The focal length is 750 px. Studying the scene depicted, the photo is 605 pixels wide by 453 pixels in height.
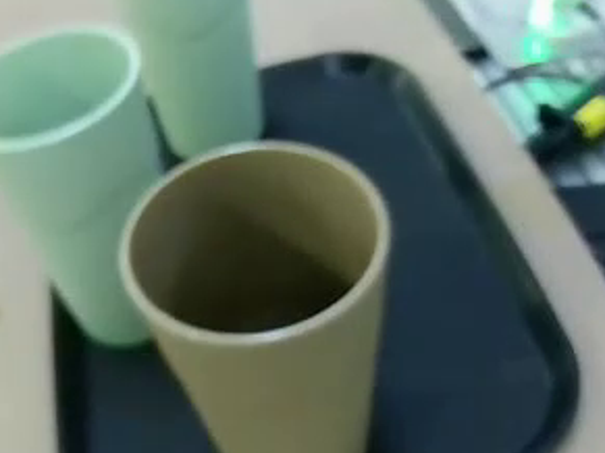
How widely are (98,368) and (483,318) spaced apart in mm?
210

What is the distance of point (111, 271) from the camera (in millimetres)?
358

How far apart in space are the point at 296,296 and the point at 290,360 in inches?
3.87

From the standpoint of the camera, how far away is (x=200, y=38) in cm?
42.4

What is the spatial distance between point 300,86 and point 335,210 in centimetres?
29.1

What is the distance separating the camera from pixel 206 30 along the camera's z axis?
1.383 feet

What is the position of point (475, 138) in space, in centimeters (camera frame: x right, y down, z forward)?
(11.5, -5.9, 49.7)

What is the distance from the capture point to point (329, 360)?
0.759ft

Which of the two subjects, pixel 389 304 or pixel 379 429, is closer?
pixel 379 429

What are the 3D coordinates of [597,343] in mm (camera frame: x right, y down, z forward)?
(158, 61, 384)

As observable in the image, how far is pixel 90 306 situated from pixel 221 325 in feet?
0.326

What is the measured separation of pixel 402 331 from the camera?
0.400 metres

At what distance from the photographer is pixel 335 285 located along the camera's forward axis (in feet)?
0.998

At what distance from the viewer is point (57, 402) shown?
1.213ft

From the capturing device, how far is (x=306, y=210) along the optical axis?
0.281 metres

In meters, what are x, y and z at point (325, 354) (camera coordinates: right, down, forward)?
(0.007, 0.038, 0.228)

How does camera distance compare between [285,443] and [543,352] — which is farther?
[543,352]

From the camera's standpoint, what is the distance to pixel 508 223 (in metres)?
0.446

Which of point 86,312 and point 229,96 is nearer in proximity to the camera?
point 86,312

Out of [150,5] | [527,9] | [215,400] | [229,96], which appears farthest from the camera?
[527,9]

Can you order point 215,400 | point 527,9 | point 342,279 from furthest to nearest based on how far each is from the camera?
point 527,9 → point 342,279 → point 215,400

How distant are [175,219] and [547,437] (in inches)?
8.08

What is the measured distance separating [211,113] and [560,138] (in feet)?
1.128
